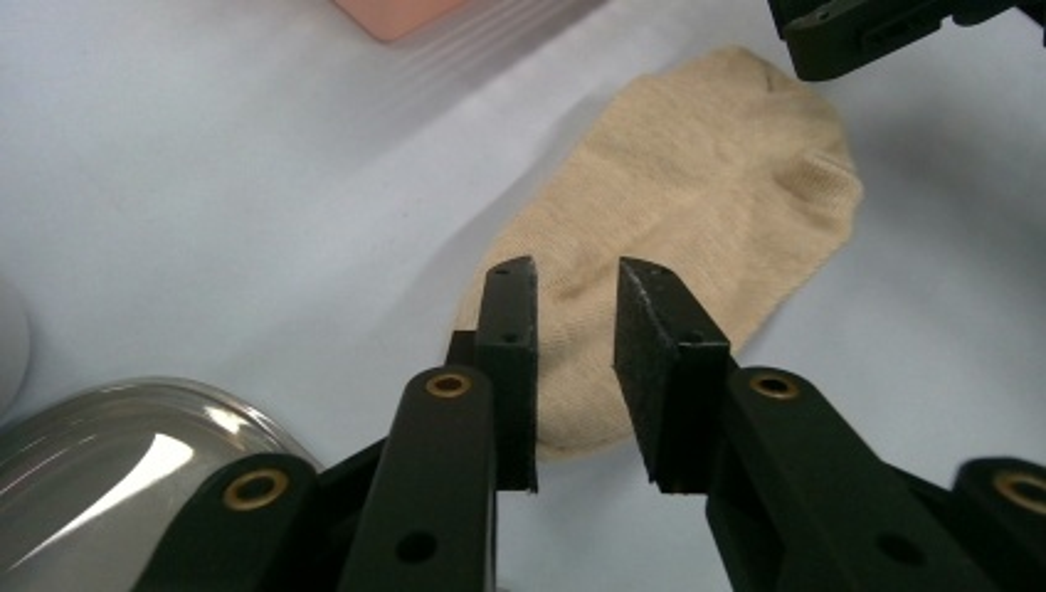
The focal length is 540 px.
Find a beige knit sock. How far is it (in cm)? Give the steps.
Position in the image: (706, 186)
Edges: (566, 162), (744, 340)
Span in the image = sqrt((744 - 566)^2 + (340 - 162)^2) = 252 px
Physical span ≈ 7.7 cm
Distance from the camera = focal length * physical span / span in the image = 540 * 7.7 / 252 = 16.5 cm
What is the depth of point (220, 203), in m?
0.144
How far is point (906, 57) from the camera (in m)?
0.268
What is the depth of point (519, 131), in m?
0.182
